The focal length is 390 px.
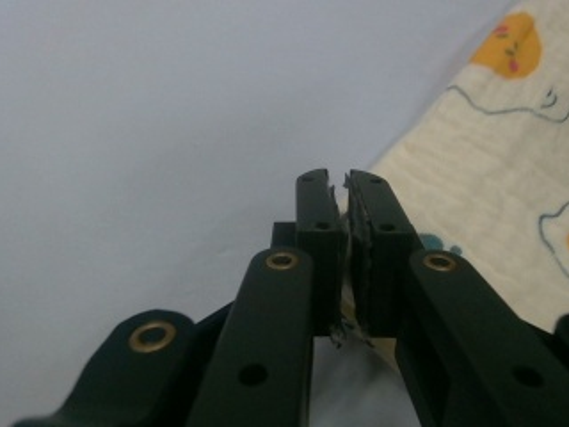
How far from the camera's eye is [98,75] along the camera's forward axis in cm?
15.3

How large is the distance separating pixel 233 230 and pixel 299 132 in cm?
4.5

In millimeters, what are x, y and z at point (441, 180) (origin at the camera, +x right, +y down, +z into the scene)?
(44, -9, 104)

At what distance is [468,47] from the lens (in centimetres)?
16.2

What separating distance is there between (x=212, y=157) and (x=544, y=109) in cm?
11.3

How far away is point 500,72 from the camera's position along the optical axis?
0.125 metres

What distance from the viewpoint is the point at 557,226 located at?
0.098 m

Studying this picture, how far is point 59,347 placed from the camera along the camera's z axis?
10.4cm

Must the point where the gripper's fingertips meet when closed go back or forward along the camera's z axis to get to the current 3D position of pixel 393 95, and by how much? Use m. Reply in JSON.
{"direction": "forward", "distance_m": 0.036}

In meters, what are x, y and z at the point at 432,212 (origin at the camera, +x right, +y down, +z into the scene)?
(0.039, 0.000, 0.100)

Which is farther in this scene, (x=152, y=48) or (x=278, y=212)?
(x=152, y=48)

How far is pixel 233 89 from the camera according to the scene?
150 mm

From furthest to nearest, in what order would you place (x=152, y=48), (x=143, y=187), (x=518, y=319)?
(x=152, y=48)
(x=143, y=187)
(x=518, y=319)

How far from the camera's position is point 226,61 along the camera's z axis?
15.8cm

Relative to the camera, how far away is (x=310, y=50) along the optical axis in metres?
0.161

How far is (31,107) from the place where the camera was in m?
0.145

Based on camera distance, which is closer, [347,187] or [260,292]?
[260,292]

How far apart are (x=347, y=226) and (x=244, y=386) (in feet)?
0.184

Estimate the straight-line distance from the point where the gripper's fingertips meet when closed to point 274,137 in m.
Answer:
0.048

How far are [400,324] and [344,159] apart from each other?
0.223 feet

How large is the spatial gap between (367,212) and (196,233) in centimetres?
5.8

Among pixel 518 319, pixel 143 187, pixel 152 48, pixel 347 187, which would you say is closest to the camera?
pixel 518 319

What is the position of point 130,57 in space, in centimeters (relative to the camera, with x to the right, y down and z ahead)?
(-6.1, -6.2, 15.8)

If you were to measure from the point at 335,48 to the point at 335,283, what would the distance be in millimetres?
115

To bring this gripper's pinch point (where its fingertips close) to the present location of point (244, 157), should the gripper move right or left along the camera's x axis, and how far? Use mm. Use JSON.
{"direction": "left", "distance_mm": 32}

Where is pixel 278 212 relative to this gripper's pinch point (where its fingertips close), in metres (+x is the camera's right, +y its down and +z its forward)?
(-0.020, -0.008, 0.011)
